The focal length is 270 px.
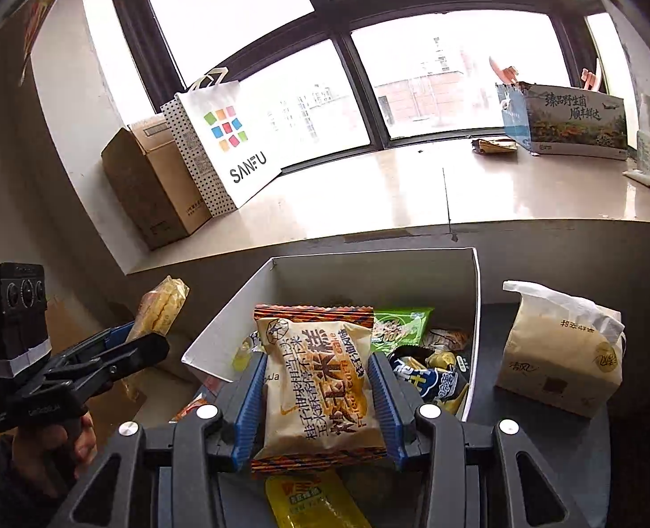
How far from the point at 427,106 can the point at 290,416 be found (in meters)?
0.88

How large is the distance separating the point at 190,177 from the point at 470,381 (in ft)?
2.75

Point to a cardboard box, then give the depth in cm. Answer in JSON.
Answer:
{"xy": [152, 190], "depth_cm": 65.8}

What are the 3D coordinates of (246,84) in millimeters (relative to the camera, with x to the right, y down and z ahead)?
(-275, -663, 814)

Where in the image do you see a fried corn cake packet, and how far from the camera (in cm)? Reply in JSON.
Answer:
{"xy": [316, 382], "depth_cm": 10.7}

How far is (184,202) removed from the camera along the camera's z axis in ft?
2.33

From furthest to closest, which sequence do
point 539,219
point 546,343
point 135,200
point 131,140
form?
point 135,200 > point 131,140 > point 539,219 > point 546,343

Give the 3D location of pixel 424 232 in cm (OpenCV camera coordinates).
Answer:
(12.5, -4.1, 32.7)

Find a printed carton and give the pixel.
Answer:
(575,119)

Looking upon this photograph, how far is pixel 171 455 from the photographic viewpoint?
0.183 ft

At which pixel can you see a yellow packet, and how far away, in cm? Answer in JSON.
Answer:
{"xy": [321, 519], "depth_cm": 16.7}

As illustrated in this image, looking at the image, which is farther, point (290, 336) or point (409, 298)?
point (409, 298)

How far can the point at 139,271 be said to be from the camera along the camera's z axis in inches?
26.78

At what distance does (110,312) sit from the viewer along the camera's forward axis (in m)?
1.02

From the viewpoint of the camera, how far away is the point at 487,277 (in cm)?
32.0

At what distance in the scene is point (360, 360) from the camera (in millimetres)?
116

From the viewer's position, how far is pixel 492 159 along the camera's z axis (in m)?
0.46

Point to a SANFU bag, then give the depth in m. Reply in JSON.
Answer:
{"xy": [228, 142], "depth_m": 0.751}

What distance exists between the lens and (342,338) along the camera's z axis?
12.5 cm

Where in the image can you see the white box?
[473,302]

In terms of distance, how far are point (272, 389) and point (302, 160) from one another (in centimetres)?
96.5

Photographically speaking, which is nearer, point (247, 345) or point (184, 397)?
point (247, 345)

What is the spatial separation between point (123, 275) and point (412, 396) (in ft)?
3.17
